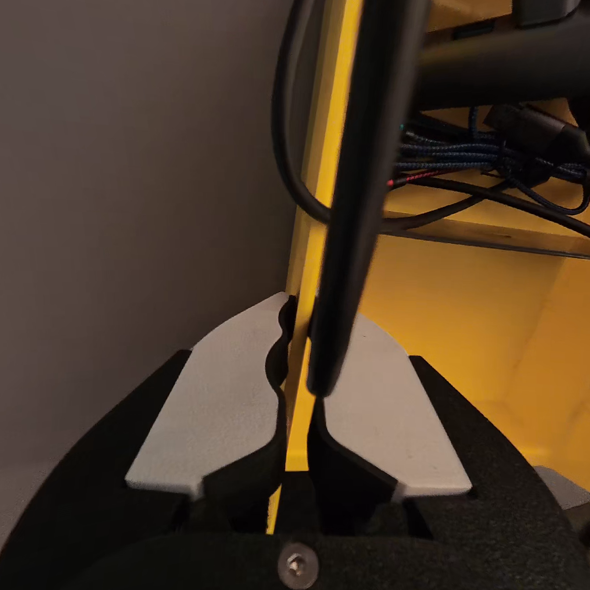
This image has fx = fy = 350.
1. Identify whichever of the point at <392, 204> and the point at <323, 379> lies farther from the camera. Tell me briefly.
Farther: the point at <392, 204>
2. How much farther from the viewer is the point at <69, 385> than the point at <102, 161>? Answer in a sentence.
The point at <69, 385> is farther by 3.6 centimetres.
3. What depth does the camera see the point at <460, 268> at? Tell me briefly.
Close to 22.0 centimetres.
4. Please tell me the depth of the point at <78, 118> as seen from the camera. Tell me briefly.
Looks like 17.2 centimetres.
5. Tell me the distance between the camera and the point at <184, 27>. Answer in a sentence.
I'd say 16.7 centimetres.
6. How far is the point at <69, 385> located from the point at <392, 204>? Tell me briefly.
Around 21.8 centimetres, point to point.
